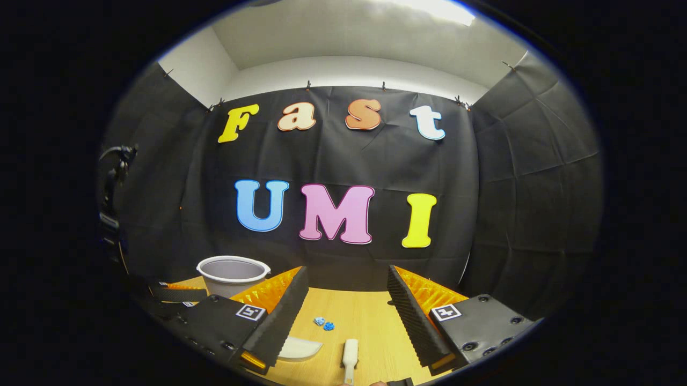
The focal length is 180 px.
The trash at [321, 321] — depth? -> Approximately 46.6 cm
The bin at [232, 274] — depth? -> Approximately 47.4 cm
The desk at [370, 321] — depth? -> Approximately 48.8 cm
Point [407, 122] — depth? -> Approximately 90.0 cm
